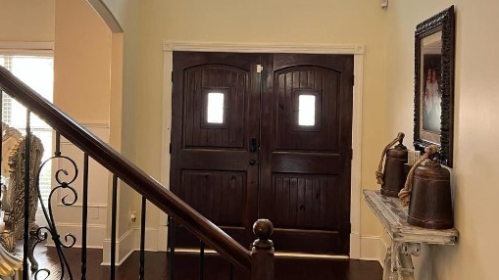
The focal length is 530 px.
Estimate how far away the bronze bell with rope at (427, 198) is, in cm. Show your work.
Edge pixels: (431, 159), (430, 229)
Actual span ≈ 39.9 cm
Apparent span = √((431 − 430)² + (229 − 159)²) = 70 px
Distance from the camera = focal length × actual span / apparent span = 530 × 39.9 / 70 = 302.1 cm
